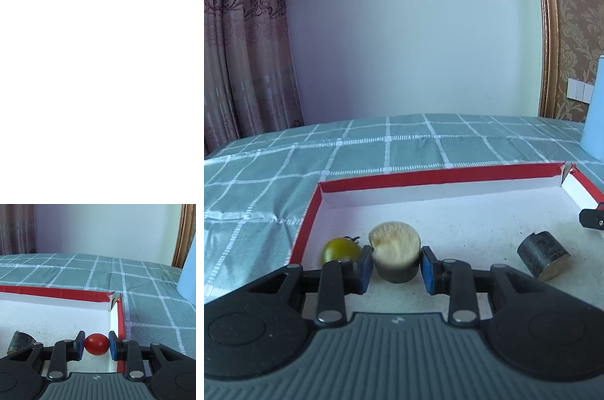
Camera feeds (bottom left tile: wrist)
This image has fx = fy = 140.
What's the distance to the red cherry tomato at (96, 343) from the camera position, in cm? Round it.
~12 cm
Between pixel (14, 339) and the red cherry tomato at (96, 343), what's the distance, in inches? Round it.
~4 in
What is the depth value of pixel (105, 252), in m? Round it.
~1.02 m
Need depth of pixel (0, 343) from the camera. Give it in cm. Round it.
~16 cm
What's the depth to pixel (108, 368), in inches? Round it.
~6 in
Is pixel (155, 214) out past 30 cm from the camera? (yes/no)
yes
